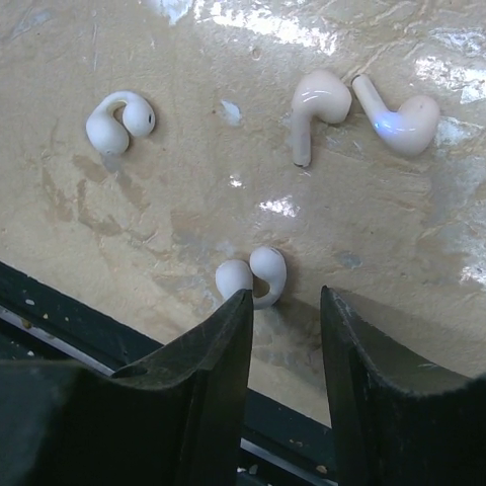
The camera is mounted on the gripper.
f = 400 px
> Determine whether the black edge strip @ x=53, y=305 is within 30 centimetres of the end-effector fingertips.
yes
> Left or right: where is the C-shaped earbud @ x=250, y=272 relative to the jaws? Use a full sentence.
Relative to the gripper, the C-shaped earbud @ x=250, y=272 is on the left.
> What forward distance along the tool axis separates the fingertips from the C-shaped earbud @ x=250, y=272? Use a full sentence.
The gripper's remaining advance to be level with the C-shaped earbud @ x=250, y=272 is 11 millimetres.
